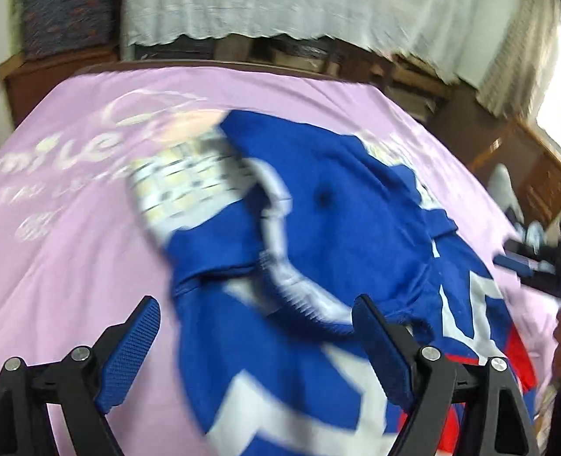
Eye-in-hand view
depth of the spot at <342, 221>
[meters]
That's 0.229 m.

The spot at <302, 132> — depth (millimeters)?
About 264 mm.

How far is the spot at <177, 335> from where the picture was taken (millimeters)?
I'd say 153 mm.

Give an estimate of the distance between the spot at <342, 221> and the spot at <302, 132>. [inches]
Just about 4.1 in.

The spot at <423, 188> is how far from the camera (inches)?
It's roughly 13.8 in from the lens.

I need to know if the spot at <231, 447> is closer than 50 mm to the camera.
Nope

